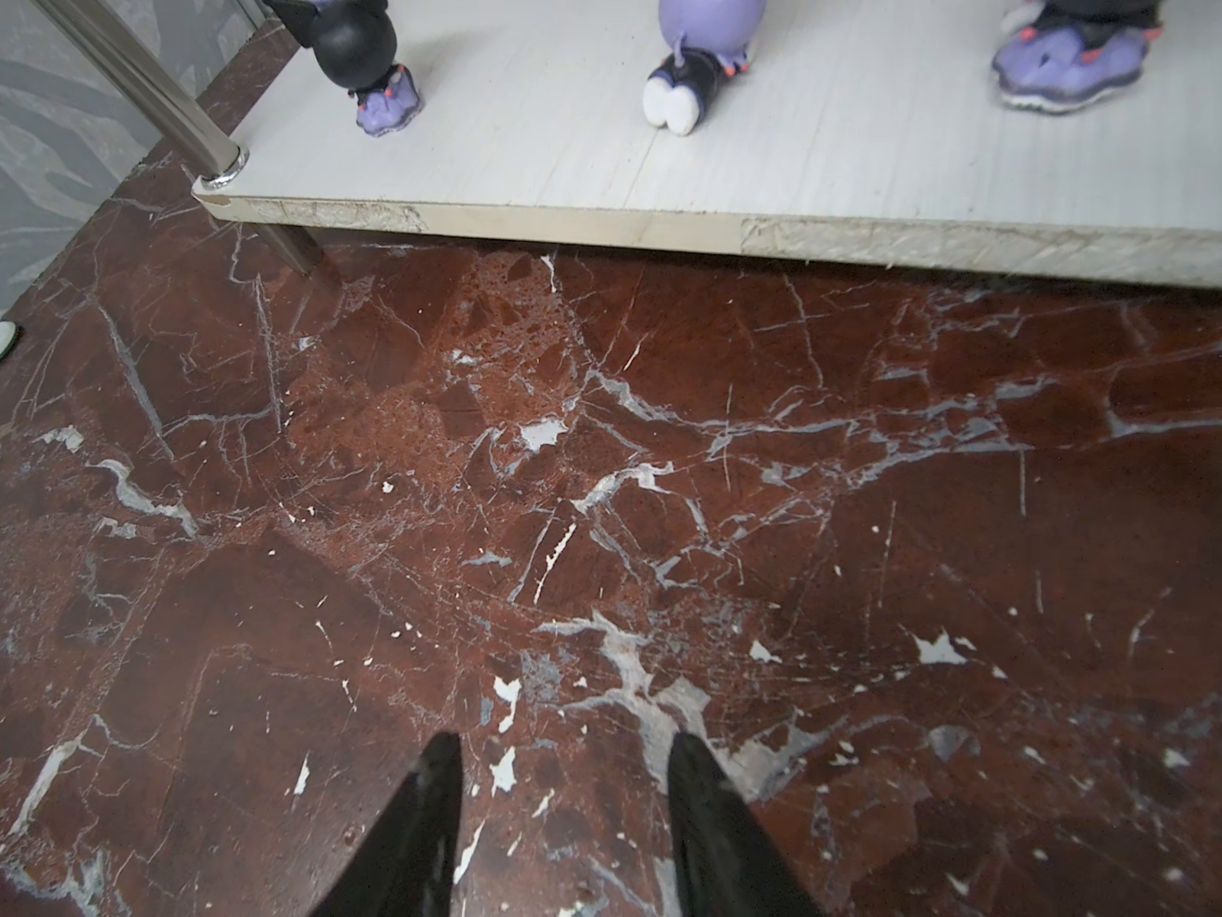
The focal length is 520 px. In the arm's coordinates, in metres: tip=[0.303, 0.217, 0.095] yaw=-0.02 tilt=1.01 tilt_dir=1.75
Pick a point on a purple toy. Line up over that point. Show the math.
Purple toy: pixel (711, 30)
Where the gripper would land: (643, 766)
Offset right in the image ≈ 0.054 m
Offset up in the image ≈ 0.197 m
Image right, in the arm's axes = (cos(yaw), sin(yaw)) = (cos(-0.02), sin(-0.02)) = (1.000, -0.020)
Image up, in the arm's axes = (-sin(yaw), cos(yaw)) = (0.020, 1.000)
Move = offset right × image right + offset up × image up = 0.054 × (1.000, -0.020) + 0.197 × (0.020, 1.000) = (0.058, 0.196) m
Goal = tip + move = (0.303, 0.217) + (0.058, 0.196) = (0.361, 0.413) m
Length of the move = √(0.058² + 0.196²) = 0.204 m
Lined up to begin with (within 0.02 m)? 0.204 ≥ 0.02, so no
